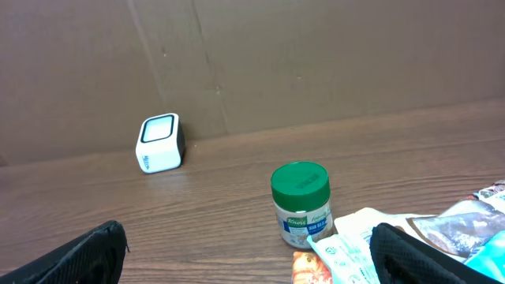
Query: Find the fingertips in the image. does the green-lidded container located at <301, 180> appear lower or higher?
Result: In the image, the green-lidded container located at <301, 180> appears higher than the fingertips.
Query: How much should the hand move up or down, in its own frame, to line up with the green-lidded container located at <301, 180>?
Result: Shift 3.3 inches down.
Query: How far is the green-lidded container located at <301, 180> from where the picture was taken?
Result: 11.1 inches.
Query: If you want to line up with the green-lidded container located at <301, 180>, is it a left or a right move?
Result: Right for the green-lidded container located at <301, 180>.
